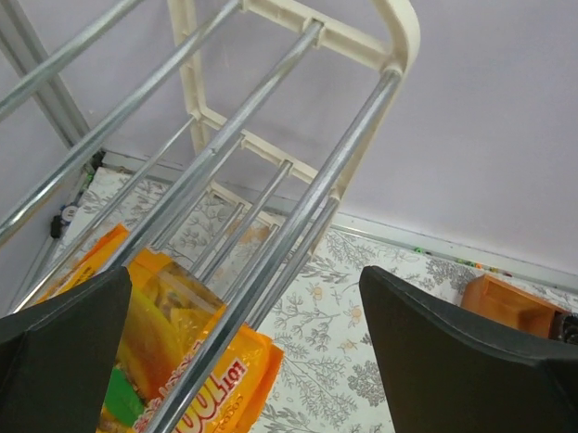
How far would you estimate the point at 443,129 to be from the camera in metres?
0.410

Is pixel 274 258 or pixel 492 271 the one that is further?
pixel 492 271

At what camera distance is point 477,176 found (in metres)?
0.461

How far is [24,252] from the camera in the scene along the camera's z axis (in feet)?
1.711

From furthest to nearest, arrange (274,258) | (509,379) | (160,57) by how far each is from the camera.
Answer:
(160,57), (274,258), (509,379)

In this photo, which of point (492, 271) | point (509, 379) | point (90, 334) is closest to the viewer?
point (509, 379)

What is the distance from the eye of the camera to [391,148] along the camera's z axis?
454 mm

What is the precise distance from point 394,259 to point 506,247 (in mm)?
154

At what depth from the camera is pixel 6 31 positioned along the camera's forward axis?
15.07 inches

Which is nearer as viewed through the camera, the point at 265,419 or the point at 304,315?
the point at 265,419

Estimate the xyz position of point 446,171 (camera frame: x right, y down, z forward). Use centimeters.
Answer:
(17.5, -5.1, 46.4)

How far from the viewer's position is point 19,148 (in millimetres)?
473

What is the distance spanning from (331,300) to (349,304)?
0.024m

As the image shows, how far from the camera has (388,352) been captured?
4.78 inches

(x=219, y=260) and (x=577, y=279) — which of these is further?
(x=577, y=279)

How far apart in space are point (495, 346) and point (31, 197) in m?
0.200

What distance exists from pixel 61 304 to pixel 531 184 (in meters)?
0.483

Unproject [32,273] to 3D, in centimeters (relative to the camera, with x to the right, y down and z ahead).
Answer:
(-35.4, 7.8, 51.8)

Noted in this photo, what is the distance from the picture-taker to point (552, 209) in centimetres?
48.2

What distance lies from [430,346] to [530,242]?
21.38 inches

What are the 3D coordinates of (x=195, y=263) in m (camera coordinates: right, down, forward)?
(-0.128, 0.064, 0.531)

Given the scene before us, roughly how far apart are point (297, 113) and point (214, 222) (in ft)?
0.740

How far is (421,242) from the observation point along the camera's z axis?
592 millimetres
